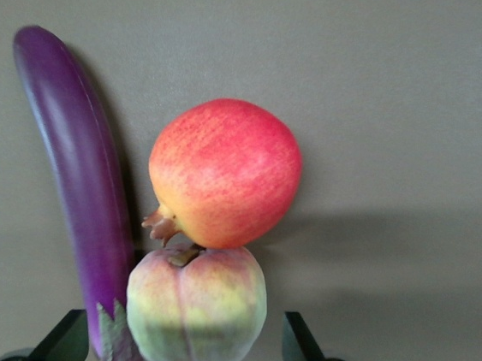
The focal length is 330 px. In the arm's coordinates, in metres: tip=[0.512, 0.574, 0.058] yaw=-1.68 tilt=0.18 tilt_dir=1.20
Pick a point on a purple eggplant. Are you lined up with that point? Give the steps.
Purple eggplant: at (80, 180)
Going straight down, the gripper lands at: (188, 319)
Gap right in the image ≈ -0.065 m
Gap up in the image ≈ 0.069 m
Image right, in the arm's axes = (cos(yaw), sin(yaw)) = (cos(-1.68), sin(-1.68)) = (-0.109, -0.994)
Image up, in the arm's axes = (-sin(yaw), cos(yaw)) = (0.994, -0.109)
Move = gap right * image right + gap up * image up = -0.065 * (-0.109, -0.994) + 0.069 * (0.994, -0.109) = (0.076, 0.057) m
New position = tip + move = (0.512, 0.574) + (0.076, 0.057) = (0.588, 0.631) m
Length of the move = sqrt(0.076^2 + 0.057^2) = 0.095 m
Lined up (within 0.02 m)? 0.095 >= 0.02, so no
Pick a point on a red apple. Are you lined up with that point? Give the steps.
Red apple: at (225, 172)
Going straight down, the gripper lands at: (188, 319)
Gap right in the image ≈ 0.022 m
Gap up in the image ≈ 0.072 m
Image right, in the arm's axes = (cos(yaw), sin(yaw)) = (cos(-1.68), sin(-1.68)) = (-0.109, -0.994)
Image up, in the arm's axes = (-sin(yaw), cos(yaw)) = (0.994, -0.109)
Move = gap right * image right + gap up * image up = 0.022 * (-0.109, -0.994) + 0.072 * (0.994, -0.109) = (0.069, -0.030) m
New position = tip + move = (0.512, 0.574) + (0.069, -0.030) = (0.581, 0.544) m
Length of the move = sqrt(0.069^2 + (-0.030)^2) = 0.075 m
Lined up (within 0.02 m)? 0.075 >= 0.02, so no
